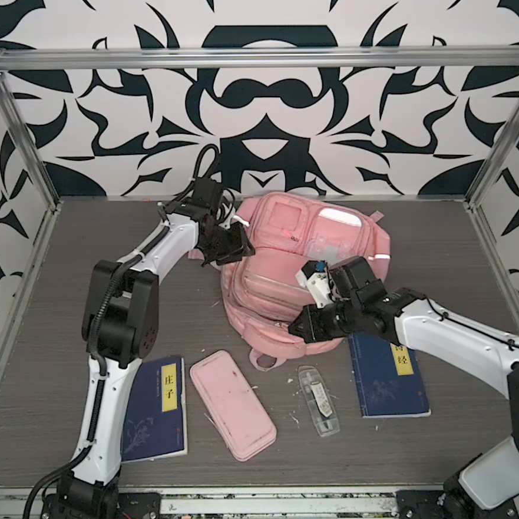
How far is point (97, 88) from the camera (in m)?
1.026
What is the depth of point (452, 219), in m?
1.250
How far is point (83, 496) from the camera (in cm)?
65.1
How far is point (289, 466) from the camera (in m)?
0.815
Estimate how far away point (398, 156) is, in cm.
120.5
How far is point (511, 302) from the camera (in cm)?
109.6
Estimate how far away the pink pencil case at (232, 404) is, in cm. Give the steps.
Real size ≈ 9.4 cm
Endpoints: (211, 417), (254, 392)
Apparent size = √((254 − 211)² + (417 − 392)²) = 50 px
Focal length ≈ 450 px
Depth = focal length × real size / apparent size = 450 × 9.4 / 50 = 84.6 cm
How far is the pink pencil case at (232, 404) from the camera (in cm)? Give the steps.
Real size ≈ 20.7 cm
Endpoints: (205, 356), (260, 451)
Apparent size = √((260 − 205)² + (451 − 356)²) = 110 px
Depth = focal length × real size / apparent size = 450 × 20.7 / 110 = 84.7 cm
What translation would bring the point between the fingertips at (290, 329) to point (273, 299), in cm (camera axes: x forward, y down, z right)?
8.4, -4.8, -2.8
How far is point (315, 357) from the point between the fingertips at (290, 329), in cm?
10.1
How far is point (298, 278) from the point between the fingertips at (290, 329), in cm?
10.7
